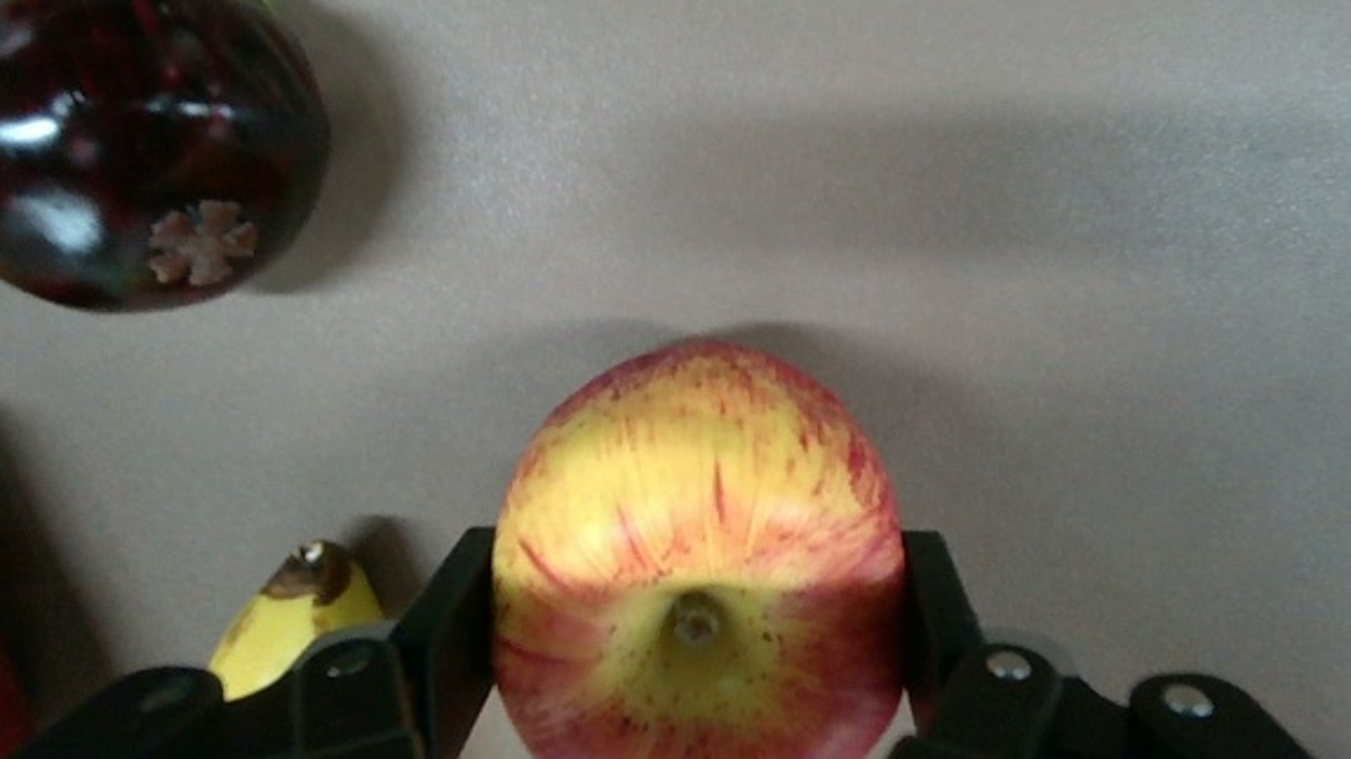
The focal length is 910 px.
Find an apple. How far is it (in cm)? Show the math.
Position in the image: (696, 569)
Edges: (494, 574), (903, 574)
Span in the image = 903 - 494 = 409 px
Physical span ≈ 6.1 cm
Depth = focal length × physical span / span in the image = 910 × 6.1 / 409 = 13.6 cm
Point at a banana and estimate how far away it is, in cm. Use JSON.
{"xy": [320, 593], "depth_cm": 17.4}
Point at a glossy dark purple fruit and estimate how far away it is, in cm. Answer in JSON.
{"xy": [165, 123], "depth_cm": 14.2}
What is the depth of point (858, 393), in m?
0.19
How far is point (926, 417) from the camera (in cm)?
19.4
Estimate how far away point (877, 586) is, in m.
0.13
